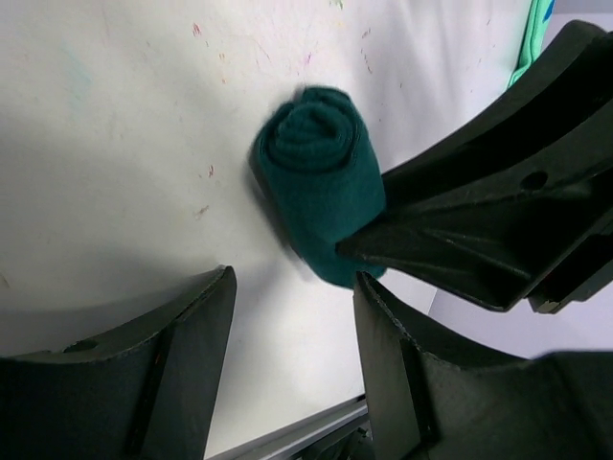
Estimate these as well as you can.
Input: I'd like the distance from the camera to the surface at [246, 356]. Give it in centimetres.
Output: 18.3
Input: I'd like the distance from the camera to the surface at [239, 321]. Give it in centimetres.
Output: 17.0
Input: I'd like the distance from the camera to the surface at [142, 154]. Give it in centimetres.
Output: 10.6
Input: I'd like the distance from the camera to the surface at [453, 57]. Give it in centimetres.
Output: 31.0
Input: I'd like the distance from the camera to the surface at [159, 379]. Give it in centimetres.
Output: 8.0
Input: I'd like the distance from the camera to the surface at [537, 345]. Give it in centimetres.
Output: 56.4
